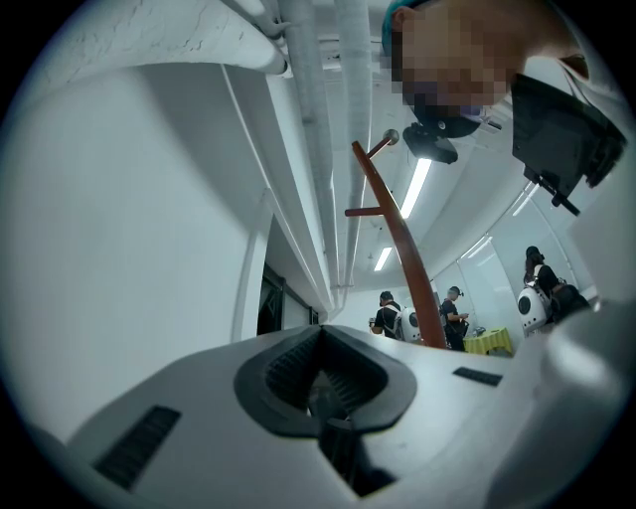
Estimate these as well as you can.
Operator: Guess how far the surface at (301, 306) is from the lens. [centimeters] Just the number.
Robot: 257.7
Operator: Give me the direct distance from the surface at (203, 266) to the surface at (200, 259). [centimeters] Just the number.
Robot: 2.0
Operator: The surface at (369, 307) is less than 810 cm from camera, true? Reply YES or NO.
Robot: YES
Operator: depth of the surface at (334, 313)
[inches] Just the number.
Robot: 172.0
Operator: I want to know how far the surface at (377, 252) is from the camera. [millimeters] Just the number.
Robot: 3955
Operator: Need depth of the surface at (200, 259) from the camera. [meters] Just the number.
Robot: 0.317
